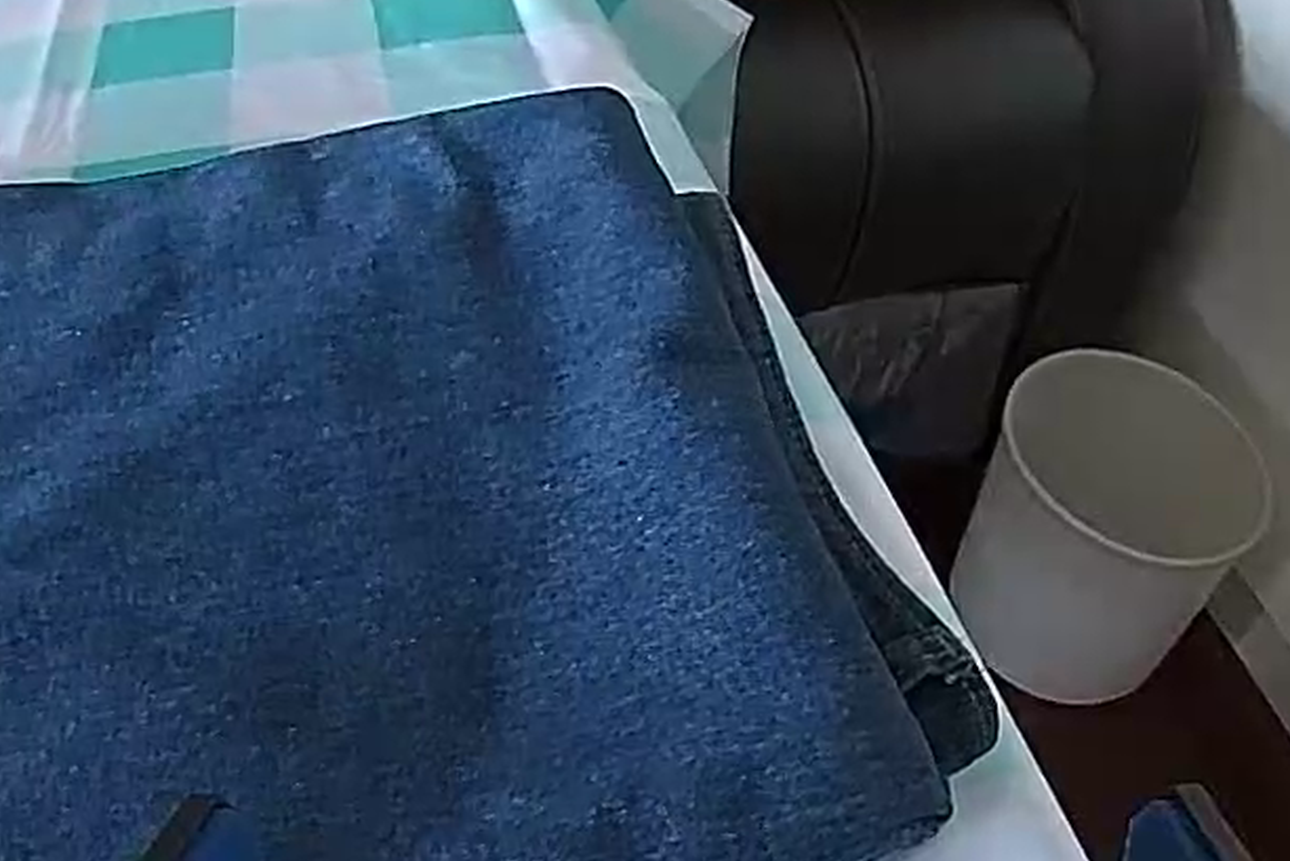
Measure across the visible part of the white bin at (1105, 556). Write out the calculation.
True span ≈ 30.0 cm
Edges: (1057, 704), (1170, 369)
Span in pixels = √((1170 - 1057)² + (704 - 369)²) = 354 px
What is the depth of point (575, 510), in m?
0.28
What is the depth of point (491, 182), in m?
0.32
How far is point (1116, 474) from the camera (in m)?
1.07
